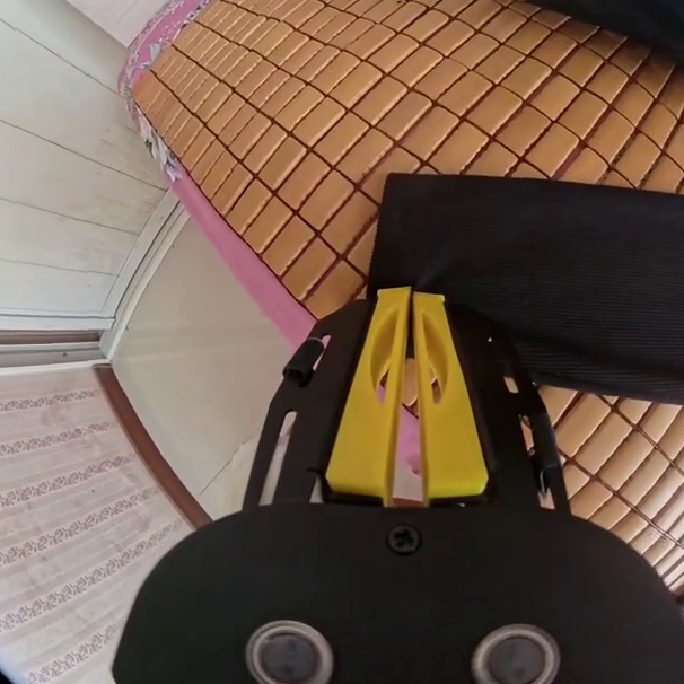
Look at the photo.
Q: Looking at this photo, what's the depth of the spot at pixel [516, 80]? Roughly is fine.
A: Roughly 138 mm.
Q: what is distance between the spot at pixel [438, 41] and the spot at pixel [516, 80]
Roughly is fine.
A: Roughly 69 mm.
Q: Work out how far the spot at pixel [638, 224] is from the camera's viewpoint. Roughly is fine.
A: Roughly 117 mm.
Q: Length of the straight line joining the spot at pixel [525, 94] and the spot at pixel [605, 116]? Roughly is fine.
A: Roughly 58 mm.
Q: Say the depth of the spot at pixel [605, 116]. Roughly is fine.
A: Roughly 119 mm.
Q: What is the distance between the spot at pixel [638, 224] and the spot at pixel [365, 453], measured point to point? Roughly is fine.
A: Roughly 190 mm.
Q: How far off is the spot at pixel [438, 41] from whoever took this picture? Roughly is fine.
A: Roughly 153 mm.
